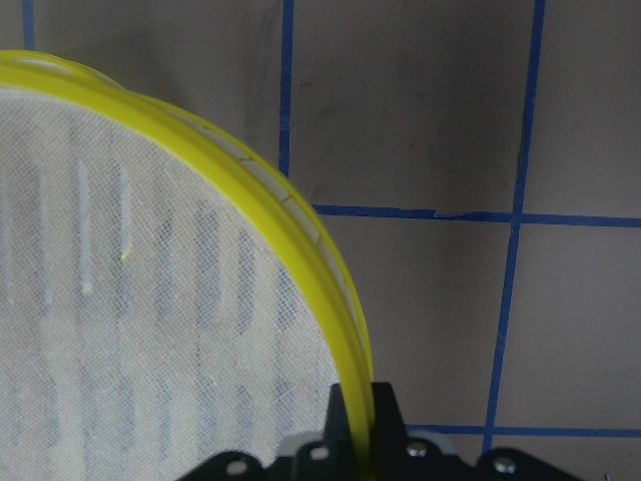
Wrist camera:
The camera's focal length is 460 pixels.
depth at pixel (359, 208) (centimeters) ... 46.4
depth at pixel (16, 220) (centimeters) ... 15.3
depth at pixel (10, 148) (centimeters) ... 14.6
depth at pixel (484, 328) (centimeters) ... 49.0
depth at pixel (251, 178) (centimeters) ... 12.1
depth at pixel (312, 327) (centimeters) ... 15.3
